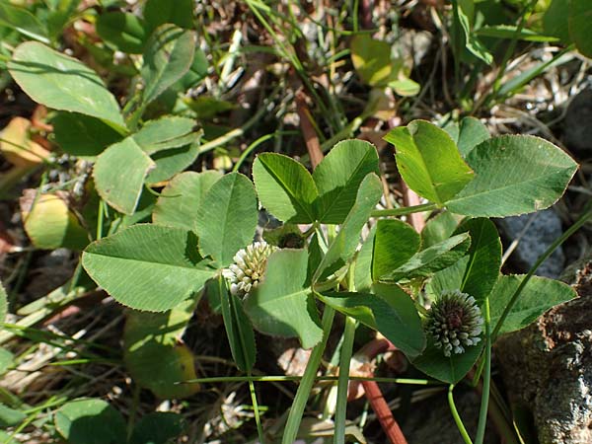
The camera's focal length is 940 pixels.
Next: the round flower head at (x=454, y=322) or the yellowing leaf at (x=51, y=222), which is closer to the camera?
the round flower head

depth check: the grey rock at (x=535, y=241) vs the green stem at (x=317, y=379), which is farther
the grey rock

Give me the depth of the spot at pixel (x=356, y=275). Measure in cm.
23.5 centimetres

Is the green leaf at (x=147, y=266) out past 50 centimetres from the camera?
no

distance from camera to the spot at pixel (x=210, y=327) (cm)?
29.5 centimetres

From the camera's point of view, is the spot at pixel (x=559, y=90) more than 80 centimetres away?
no

